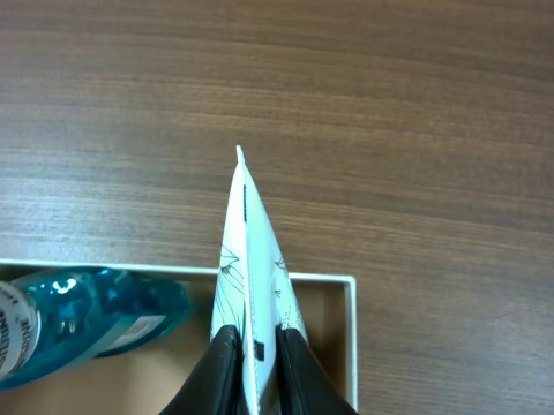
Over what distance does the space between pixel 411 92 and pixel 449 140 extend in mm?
50

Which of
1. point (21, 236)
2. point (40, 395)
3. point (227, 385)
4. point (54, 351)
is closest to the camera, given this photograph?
point (227, 385)

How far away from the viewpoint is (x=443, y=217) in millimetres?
284

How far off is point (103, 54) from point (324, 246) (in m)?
0.250

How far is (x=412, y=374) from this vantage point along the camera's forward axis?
25.7 cm

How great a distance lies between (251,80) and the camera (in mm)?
313

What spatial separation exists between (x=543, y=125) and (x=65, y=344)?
0.355 meters

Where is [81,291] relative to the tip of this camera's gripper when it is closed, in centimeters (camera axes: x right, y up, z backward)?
(-7.2, 0.3, -4.6)

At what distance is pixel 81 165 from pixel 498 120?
1.103ft

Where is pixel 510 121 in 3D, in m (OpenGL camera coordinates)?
(0.187, 0.069, -0.304)

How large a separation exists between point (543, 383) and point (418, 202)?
0.146m

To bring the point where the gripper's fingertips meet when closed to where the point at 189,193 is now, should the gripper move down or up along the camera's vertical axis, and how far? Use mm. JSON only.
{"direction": "up", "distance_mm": 46}

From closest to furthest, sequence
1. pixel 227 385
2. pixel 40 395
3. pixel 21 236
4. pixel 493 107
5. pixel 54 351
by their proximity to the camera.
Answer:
pixel 227 385
pixel 54 351
pixel 40 395
pixel 21 236
pixel 493 107

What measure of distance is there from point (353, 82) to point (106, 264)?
24.3cm

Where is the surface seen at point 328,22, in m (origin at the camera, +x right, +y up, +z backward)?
(0.045, 0.162, -0.326)

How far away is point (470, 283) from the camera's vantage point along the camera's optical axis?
272 millimetres

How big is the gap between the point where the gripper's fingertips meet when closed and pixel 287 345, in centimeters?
1.7

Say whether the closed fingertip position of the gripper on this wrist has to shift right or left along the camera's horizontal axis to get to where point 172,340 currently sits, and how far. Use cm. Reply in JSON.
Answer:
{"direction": "left", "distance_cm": 7.0}

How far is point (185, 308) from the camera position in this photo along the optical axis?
0.814 feet

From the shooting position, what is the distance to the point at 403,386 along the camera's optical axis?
0.255 metres

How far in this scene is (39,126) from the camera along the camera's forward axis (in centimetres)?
30.3

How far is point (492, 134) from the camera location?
301mm

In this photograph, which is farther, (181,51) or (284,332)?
(181,51)

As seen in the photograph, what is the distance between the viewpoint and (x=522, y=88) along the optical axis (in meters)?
0.311

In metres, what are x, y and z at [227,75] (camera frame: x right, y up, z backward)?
(-0.042, 0.111, -0.314)

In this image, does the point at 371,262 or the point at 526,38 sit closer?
the point at 371,262

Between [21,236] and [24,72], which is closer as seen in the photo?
[21,236]
